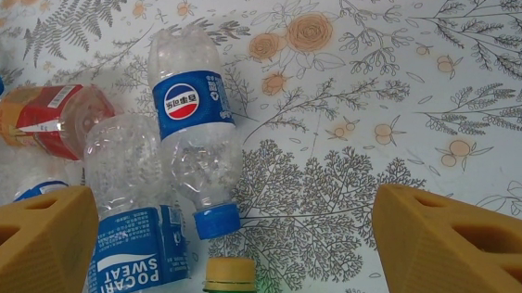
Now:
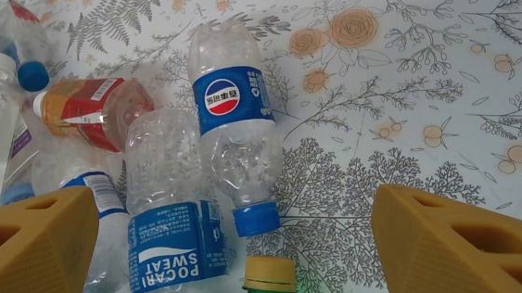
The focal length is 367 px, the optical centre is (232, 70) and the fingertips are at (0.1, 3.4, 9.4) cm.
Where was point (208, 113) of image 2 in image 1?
[167, 118]
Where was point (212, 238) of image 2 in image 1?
[173, 243]
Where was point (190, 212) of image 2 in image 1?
[150, 218]
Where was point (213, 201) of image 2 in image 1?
[174, 206]
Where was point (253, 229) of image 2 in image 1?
[214, 231]
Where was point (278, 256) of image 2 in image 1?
[240, 257]
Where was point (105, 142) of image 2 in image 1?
[63, 150]
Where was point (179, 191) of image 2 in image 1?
[139, 197]
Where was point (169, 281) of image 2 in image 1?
[128, 288]
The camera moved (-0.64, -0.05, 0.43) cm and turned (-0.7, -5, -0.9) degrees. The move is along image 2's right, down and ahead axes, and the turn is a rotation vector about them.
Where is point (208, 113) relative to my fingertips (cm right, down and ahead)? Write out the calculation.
In image 1: (167, 118)
Lens distortion: small
Corrected for the turn = (167, 118) rotated by (0.7, 5, 0.9) degrees = (199, 112)
Parallax in x = 199 − 208 = -9 px, too small to triangulate
Depth ≈ 25.9 cm
Right of the camera = (x − centre x) × depth / focal length = (208 − 232) × 25.9 / 367 = -1.7 cm
Down from the camera = (y − centre y) × depth / focal length = (113 − 70) × 25.9 / 367 = 3.0 cm
Offset = (right, down, depth) − fingertips = (-1.7, 3.0, 25.9) − (0.1, 3.4, 9.4) = (-1.8, -0.4, 16.5) cm
Between the fingers? no
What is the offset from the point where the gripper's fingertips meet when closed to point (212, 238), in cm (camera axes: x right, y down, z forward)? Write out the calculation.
In image 1: (173, 243)
Lens distortion: small
Corrected for the turn = (173, 243) rotated by (0.7, 5, 0.9) degrees = (203, 235)
Parallax in x = 203 − 212 = -9 px, too small to triangulate
Depth ≈ 23.3 cm
Right of the camera = (x − centre x) × depth / focal length = (212 − 232) × 23.3 / 367 = -1.3 cm
Down from the camera = (y − centre y) × depth / focal length = (238 − 70) × 23.3 / 367 = 10.7 cm
Offset = (right, down, depth) − fingertips = (-1.3, 10.7, 23.3) − (0.1, 3.4, 9.4) = (-1.4, 7.3, 13.9) cm
Between the fingers? no
